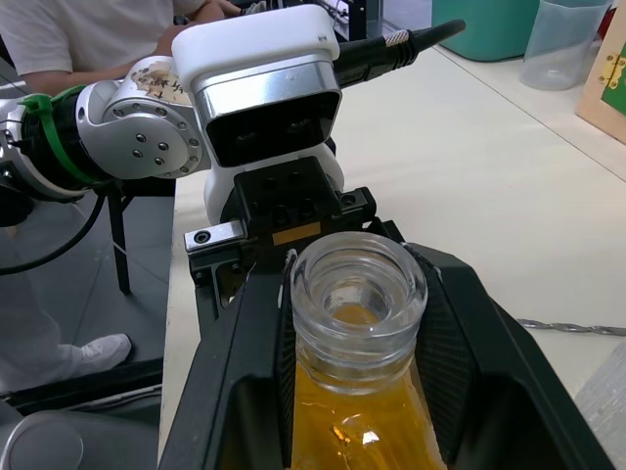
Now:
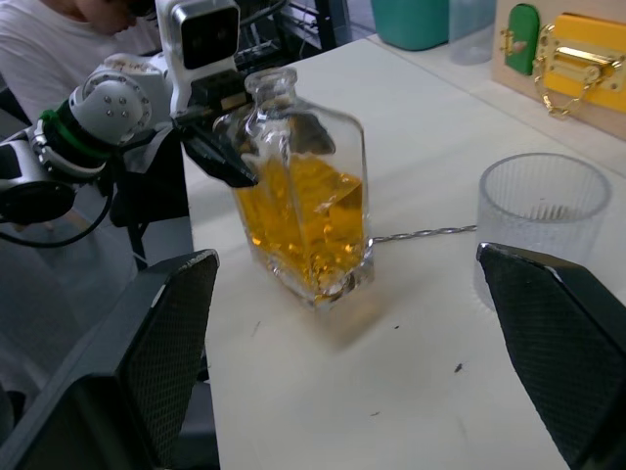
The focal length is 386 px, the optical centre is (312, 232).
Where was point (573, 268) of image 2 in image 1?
on the gripper
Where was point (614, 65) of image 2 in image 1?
out of view
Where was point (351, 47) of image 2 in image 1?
hidden
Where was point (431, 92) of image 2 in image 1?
[498, 116]
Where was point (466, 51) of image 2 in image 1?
[542, 72]
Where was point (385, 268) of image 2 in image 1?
hidden
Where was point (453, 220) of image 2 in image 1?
[534, 304]
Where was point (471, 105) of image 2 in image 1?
[550, 142]
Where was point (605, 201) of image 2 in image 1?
out of view
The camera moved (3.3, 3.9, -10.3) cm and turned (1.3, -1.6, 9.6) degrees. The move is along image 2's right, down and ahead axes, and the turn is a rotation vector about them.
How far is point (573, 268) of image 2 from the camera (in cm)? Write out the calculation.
Match in image 1: it moves with the camera, so can't triangulate
Estimated depth ≈ 7.4 cm
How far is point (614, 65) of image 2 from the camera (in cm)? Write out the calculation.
Match in image 1: out of view, so can't triangulate
Estimated depth ≈ 34.2 cm
